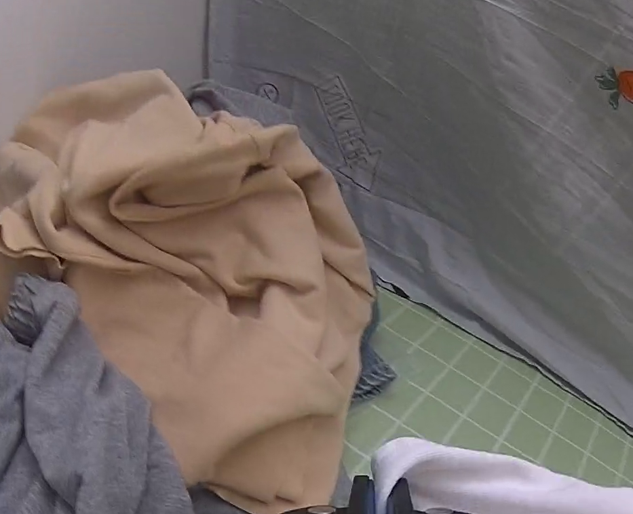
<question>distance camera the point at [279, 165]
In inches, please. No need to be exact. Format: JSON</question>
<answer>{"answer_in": 14}</answer>
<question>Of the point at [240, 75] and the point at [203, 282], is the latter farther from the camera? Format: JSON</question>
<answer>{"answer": false}</answer>
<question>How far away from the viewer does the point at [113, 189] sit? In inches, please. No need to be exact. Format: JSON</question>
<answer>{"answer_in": 12}</answer>
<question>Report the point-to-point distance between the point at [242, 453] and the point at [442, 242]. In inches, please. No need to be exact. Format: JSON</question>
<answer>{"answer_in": 13}</answer>
